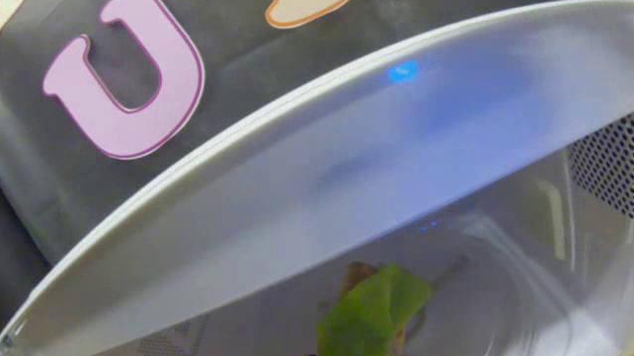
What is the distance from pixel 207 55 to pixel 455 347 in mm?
438

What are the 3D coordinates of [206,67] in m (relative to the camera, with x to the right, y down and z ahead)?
(-0.144, -0.167, 0.370)

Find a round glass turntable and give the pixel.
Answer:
(497, 328)

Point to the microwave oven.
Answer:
(466, 160)

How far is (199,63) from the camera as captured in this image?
368mm

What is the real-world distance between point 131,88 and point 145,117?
5.6 cm

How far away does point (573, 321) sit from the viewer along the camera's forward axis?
133mm

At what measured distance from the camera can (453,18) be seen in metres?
0.355

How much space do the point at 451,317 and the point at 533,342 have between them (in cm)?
7.0

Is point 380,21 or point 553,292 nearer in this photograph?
point 553,292

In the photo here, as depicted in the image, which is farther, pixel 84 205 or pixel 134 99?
pixel 84 205

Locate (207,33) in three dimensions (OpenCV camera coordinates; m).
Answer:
(-0.143, -0.217, 0.349)

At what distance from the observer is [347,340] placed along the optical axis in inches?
3.99

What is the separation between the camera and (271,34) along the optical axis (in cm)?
35.7

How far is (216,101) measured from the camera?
39.1 centimetres

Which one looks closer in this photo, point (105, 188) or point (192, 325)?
point (192, 325)

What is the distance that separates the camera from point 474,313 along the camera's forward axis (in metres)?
0.189

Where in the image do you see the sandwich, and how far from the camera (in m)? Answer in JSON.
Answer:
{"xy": [363, 338], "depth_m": 0.099}

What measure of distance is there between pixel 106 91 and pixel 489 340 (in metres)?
0.538

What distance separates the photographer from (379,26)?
1.178 feet
